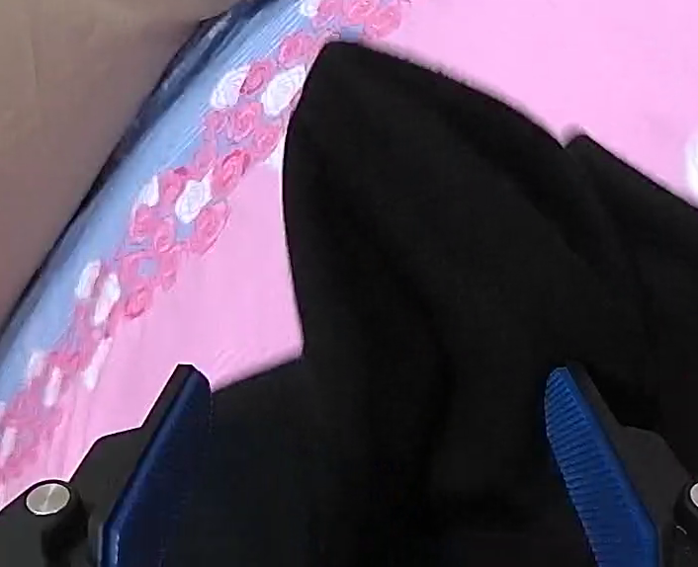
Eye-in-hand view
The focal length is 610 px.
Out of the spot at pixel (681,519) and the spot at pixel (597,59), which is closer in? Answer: spot at pixel (681,519)
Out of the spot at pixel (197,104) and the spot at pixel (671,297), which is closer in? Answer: spot at pixel (671,297)
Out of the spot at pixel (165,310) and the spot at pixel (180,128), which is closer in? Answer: spot at pixel (165,310)
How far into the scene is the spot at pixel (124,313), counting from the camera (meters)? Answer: 0.354
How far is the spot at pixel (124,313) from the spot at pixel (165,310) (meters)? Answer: 0.051
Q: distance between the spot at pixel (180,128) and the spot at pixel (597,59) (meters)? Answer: 0.300
